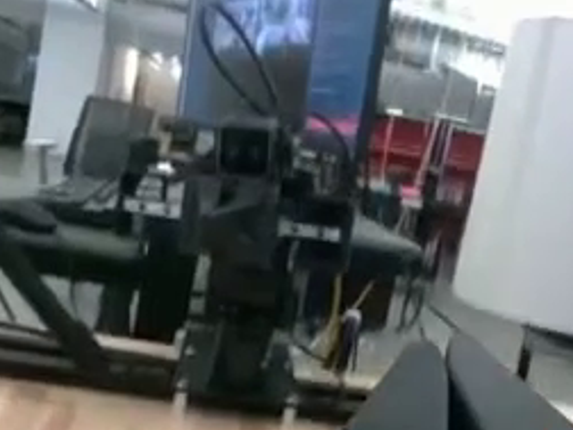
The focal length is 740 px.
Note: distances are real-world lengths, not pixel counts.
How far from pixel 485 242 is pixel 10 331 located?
506mm

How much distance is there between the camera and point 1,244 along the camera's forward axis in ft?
2.385

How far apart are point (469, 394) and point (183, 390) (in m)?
0.675

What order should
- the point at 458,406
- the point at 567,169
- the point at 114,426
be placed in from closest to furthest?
the point at 458,406
the point at 567,169
the point at 114,426

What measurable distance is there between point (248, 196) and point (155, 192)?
0.085m

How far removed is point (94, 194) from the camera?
1.362 metres

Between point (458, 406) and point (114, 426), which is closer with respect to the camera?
point (458, 406)

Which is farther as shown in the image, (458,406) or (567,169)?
(567,169)

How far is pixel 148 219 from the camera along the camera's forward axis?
61.9cm

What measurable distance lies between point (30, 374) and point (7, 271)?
0.337ft

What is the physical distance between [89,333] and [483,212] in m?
0.404

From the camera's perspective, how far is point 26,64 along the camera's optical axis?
4.604m

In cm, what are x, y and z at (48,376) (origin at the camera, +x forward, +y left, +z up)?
(73.4, 23.1, -16.0)

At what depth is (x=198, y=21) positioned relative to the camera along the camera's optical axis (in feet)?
4.631

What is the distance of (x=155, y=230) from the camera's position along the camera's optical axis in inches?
24.59

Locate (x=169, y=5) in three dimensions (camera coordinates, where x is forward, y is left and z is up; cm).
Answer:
(456.9, 69.4, 125.8)

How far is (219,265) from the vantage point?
2.401ft

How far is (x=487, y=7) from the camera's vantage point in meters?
4.349

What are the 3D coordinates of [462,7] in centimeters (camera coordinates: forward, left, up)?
(435.3, -105.8, 122.9)

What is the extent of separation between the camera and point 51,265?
1.155m

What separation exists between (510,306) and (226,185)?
0.249 m

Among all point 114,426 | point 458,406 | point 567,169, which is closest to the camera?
point 458,406
